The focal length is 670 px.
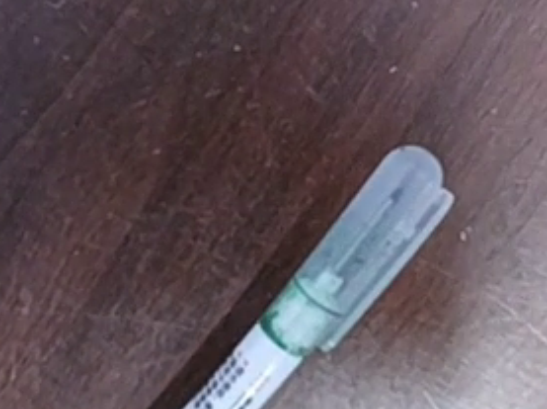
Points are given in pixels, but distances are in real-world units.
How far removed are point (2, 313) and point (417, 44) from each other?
10.0cm

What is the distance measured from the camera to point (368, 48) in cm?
12.1

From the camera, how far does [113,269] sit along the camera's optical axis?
0.427 ft

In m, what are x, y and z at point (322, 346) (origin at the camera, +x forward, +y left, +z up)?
(0.126, -0.010, -0.027)

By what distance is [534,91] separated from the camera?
0.121 metres

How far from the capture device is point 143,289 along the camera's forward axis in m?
0.131

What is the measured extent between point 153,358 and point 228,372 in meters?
0.018

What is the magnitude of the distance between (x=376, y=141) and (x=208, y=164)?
32 millimetres

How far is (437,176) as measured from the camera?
0.386 feet

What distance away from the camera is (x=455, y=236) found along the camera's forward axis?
0.126 meters

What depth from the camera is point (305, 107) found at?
0.405ft

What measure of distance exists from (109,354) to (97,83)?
0.055m

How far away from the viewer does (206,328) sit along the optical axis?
0.431 feet

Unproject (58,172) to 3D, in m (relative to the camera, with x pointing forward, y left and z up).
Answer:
(0.127, 0.042, 0.006)
